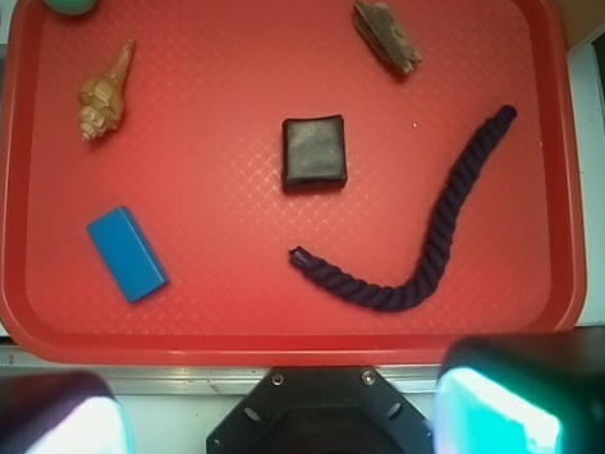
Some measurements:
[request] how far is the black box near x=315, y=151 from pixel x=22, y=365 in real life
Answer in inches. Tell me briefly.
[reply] It comes to 10.2 inches.
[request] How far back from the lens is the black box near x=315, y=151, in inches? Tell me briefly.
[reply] About 11.6 inches from the camera.
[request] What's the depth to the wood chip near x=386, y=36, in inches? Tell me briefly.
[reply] The wood chip near x=386, y=36 sits about 12.3 inches away.
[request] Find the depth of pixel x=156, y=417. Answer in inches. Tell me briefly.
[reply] 10.9 inches or so.
